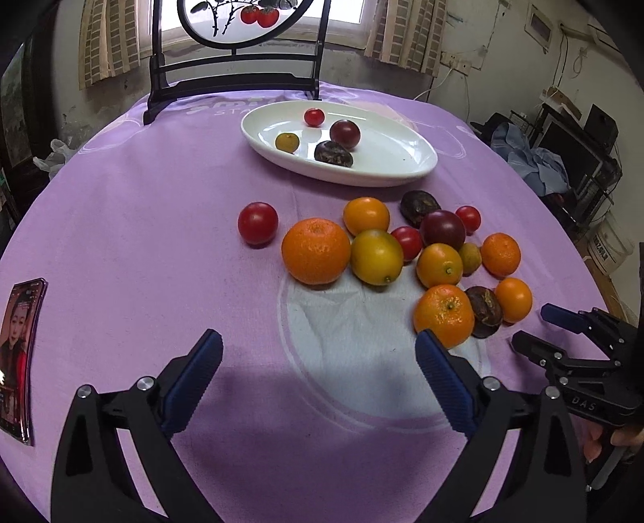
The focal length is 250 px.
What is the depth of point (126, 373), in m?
0.11
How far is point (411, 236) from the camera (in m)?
0.18
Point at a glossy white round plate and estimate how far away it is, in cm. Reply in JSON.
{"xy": [392, 155], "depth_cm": 30.6}
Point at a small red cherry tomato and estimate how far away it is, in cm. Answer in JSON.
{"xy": [258, 220], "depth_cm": 17.1}
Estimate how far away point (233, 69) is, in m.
0.79
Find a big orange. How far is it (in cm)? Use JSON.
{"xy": [316, 248], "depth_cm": 14.9}
